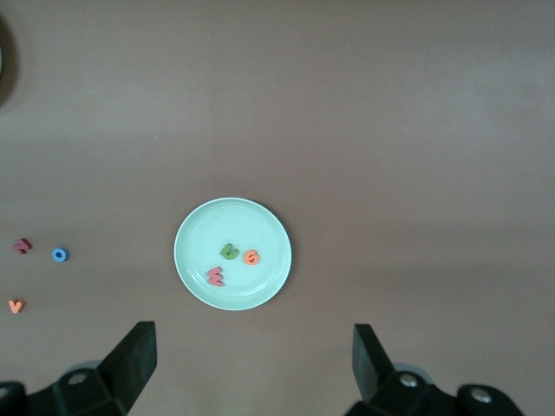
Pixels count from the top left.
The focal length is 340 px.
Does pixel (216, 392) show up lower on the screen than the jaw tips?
Yes.

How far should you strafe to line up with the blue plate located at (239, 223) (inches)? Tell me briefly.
Close to 2.1 in left.

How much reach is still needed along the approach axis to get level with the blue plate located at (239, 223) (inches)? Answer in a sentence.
I'd say 16.3 in.

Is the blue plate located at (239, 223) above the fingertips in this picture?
Yes.

